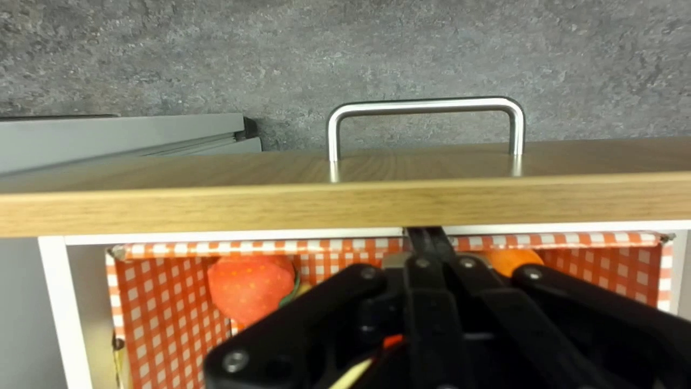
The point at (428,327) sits 0.091m from the camera.
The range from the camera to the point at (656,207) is 0.150m.
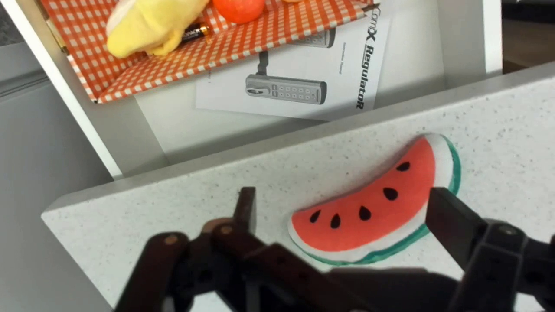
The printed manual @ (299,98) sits 0.375m from the camera.
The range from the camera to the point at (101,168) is 0.470m.
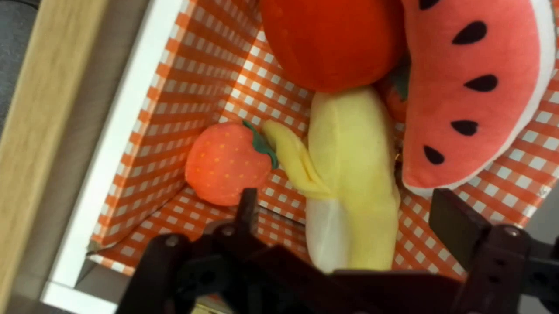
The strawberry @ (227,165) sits 0.188m from the camera.
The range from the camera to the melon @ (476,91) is 0.135m.
